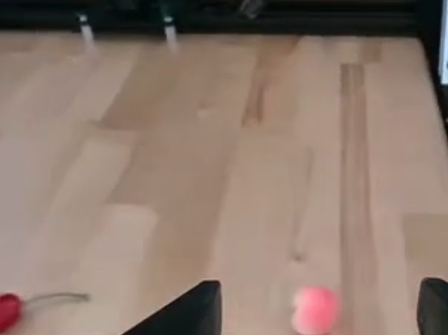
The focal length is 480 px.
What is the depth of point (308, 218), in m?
0.378
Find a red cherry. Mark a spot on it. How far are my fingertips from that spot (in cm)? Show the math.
Where the fingertips would meet: pixel (311, 308), depth: about 11.0 cm
Red cherry: pixel (5, 307), depth: about 30.4 cm
Forward = object depth - fingertip depth = 30.4 - 11.0 = 19.4 cm
Right of the fingertips: about -17.6 cm
Down from the fingertips: about 3.4 cm
Total distance = sqrt(forward^2 + right^2 + down^2) = sqrt(19.4^2 + (-17.6)^2 + 3.4^2) = 26.4 cm
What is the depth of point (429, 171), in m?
0.413
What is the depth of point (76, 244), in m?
0.364
